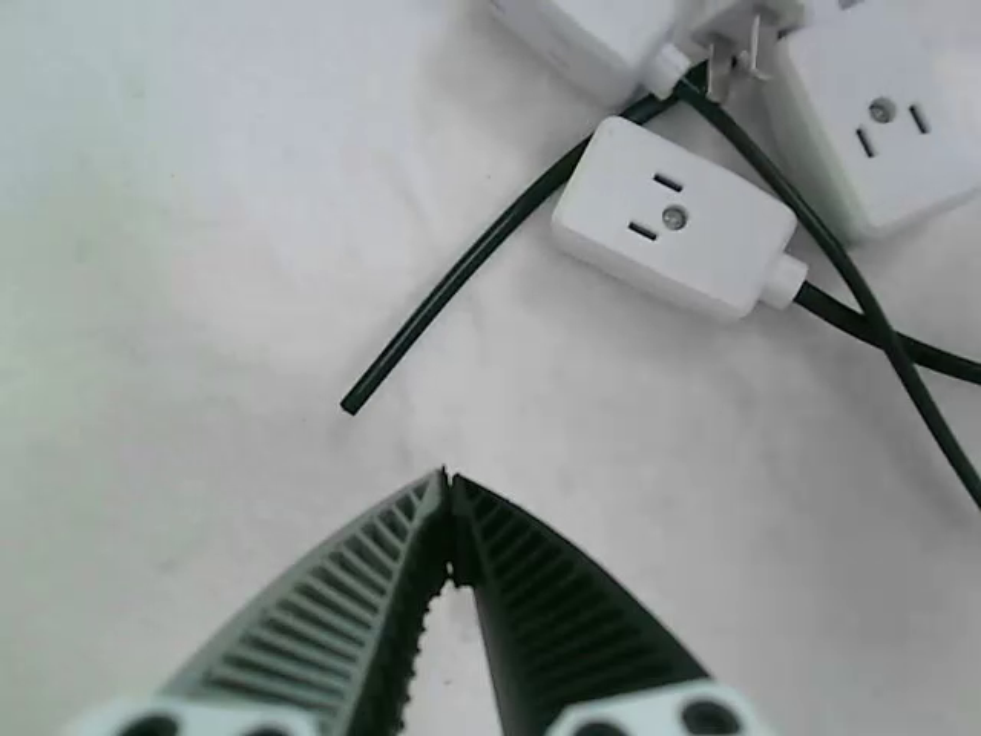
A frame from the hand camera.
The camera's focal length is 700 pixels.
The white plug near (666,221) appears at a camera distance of 0.15 m.
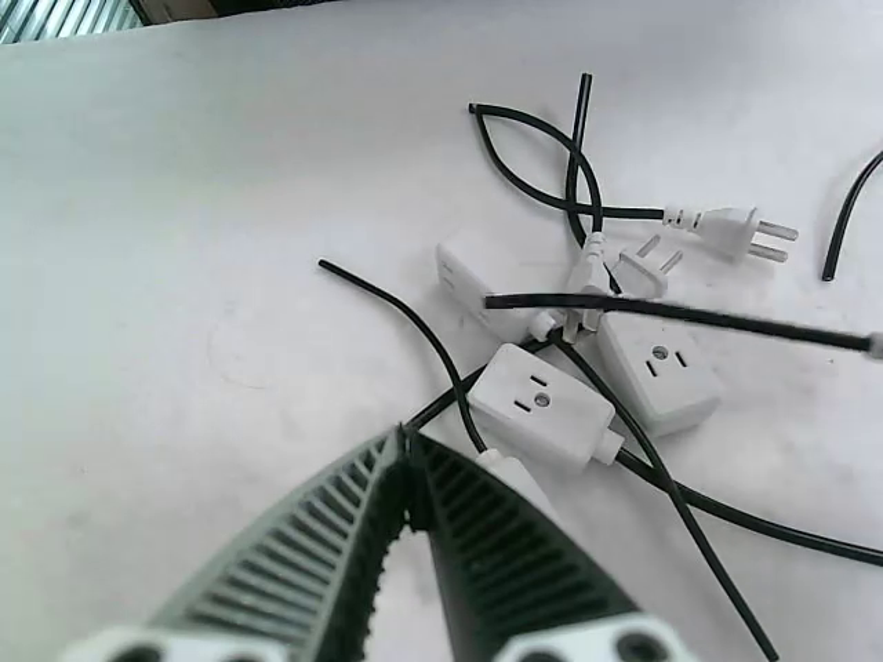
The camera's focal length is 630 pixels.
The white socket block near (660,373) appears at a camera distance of 0.21 m.
